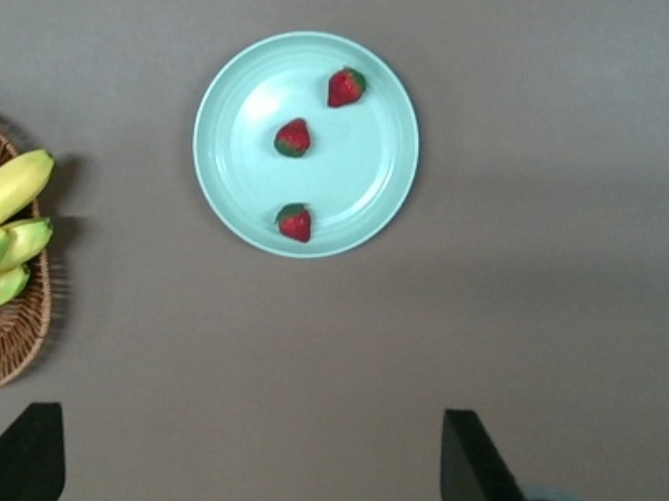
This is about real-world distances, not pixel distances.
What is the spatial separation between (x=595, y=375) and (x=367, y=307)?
0.742 feet

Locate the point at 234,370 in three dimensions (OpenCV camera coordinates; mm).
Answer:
(-97, 116, 631)

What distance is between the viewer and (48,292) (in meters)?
0.578

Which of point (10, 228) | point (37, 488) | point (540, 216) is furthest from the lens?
point (540, 216)

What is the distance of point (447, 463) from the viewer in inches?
5.84

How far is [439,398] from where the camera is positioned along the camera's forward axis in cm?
63.8

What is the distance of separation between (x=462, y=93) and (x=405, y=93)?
0.195 feet

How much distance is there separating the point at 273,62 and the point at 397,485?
1.400 ft

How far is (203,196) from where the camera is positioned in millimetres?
594

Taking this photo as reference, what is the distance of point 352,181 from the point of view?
0.587 metres

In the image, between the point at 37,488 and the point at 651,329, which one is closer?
the point at 37,488

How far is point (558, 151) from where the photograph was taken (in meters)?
0.589

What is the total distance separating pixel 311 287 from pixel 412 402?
5.89 inches

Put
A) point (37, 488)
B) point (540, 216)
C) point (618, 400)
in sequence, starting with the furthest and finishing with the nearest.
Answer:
point (618, 400)
point (540, 216)
point (37, 488)

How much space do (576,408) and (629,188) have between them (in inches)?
8.51

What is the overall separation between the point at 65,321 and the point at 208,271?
151 mm

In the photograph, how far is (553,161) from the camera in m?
0.591

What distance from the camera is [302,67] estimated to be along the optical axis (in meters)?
0.565

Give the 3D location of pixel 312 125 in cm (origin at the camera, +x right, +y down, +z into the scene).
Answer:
(-2.0, -11.4, 57.8)

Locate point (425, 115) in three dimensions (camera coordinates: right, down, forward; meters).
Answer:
(0.082, -0.123, 0.581)

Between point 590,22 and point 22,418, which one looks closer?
point 22,418

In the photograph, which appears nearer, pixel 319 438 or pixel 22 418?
pixel 22 418

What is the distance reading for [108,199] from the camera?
1.948 ft
